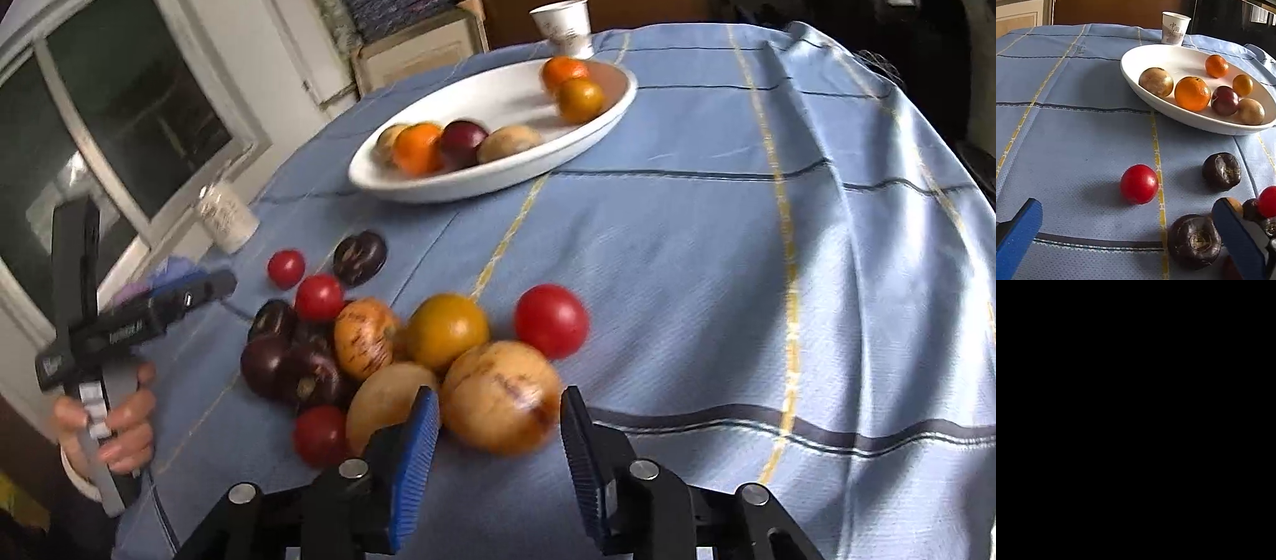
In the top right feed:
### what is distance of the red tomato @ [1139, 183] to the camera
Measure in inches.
Its depth is about 6.2 in.

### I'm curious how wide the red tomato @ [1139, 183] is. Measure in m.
0.031 m wide.

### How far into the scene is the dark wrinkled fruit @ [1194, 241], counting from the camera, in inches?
5.2 in from the camera.

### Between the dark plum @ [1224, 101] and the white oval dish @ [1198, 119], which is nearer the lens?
The white oval dish is closer.

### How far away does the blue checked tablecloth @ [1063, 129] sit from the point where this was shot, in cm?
It's 22.9 cm away.

